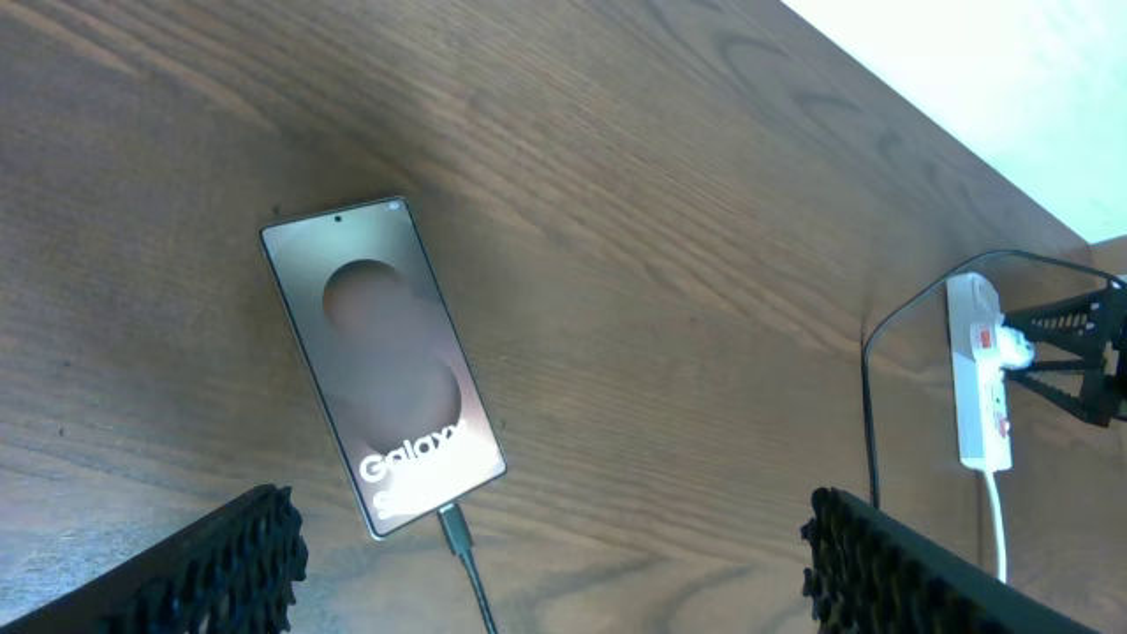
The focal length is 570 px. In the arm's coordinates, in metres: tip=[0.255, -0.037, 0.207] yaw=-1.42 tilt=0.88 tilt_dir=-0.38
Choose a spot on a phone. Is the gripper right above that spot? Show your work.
Phone: pixel (349, 265)
Spot straight below the gripper: (329, 489)
Offset right in the picture ≈ -0.005 m, after correcting for the viewing angle (in raw pixels, the point is right of the landing spot)
Offset up in the picture ≈ 0.110 m
Picture right, in the arm's axes = (cos(yaw), sin(yaw)) = (cos(-1.42), sin(-1.42)) = (0.150, -0.989)
Picture up, in the arm's axes = (-sin(yaw), cos(yaw)) = (0.989, 0.150)
Move = offset right × picture right + offset up × picture up = -0.005 × (0.150, -0.989) + 0.110 × (0.989, 0.150) = (0.108, 0.021) m
Target = tip + move = (0.255, -0.037) + (0.108, 0.021) = (0.363, -0.016) m
Length of the move = √(0.108² + 0.021²) = 0.110 m
Lined up (within 0.02 m)? 0.110 ≥ 0.02, so no
